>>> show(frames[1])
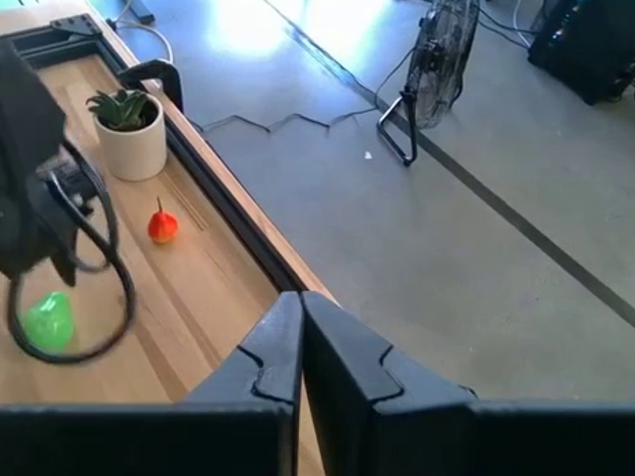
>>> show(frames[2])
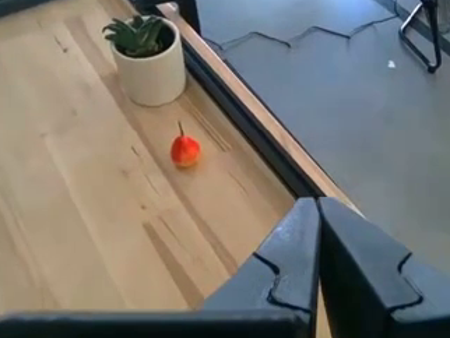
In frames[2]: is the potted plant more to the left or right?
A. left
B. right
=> A
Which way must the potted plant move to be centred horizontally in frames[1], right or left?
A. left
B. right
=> B
